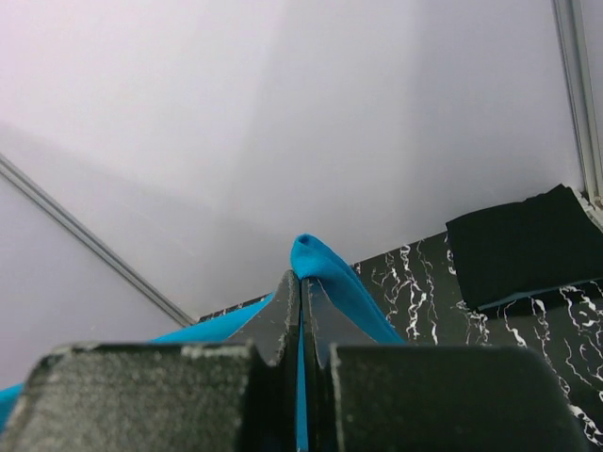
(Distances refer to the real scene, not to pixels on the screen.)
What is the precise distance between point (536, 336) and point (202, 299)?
92.3 cm

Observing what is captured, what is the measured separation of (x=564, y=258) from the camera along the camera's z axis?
653 millimetres

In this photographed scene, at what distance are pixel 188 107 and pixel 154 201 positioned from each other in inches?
11.22

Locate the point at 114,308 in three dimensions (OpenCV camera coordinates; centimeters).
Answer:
(-54.3, 22.3, 104.2)

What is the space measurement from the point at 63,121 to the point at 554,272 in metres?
1.049

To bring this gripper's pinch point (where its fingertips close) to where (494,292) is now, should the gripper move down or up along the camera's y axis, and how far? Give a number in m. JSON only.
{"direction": "down", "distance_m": 0.099}

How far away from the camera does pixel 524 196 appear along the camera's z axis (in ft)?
2.795

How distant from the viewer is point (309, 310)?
0.329 feet

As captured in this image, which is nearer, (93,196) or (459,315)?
(459,315)

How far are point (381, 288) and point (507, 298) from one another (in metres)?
0.295

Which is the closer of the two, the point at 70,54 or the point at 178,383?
the point at 178,383

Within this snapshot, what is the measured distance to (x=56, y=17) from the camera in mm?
682

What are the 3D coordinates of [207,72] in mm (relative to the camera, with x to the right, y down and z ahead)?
(-193, -313, 727)

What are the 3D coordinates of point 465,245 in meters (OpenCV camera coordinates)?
(0.349, 0.033, 0.800)

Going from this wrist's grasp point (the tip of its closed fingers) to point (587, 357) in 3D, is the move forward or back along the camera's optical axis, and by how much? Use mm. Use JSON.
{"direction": "forward", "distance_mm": 422}

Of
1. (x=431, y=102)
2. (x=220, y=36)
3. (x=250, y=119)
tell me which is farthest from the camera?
(x=250, y=119)

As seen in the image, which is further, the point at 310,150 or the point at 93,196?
the point at 93,196

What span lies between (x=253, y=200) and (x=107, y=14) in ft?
1.541

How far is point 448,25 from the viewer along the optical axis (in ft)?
2.112

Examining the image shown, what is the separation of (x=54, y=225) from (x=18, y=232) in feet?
0.293

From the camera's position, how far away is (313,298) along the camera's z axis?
0.109m

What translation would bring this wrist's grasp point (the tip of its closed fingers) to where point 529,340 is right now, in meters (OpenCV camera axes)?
(0.390, 0.172, 0.485)

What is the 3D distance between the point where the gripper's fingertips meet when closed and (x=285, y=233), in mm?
832

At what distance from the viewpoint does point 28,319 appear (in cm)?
84.6

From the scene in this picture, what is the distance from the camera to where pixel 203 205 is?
94.1 centimetres

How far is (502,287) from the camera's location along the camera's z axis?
68.5cm

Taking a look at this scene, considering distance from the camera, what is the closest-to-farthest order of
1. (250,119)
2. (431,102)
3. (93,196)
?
(431,102), (250,119), (93,196)
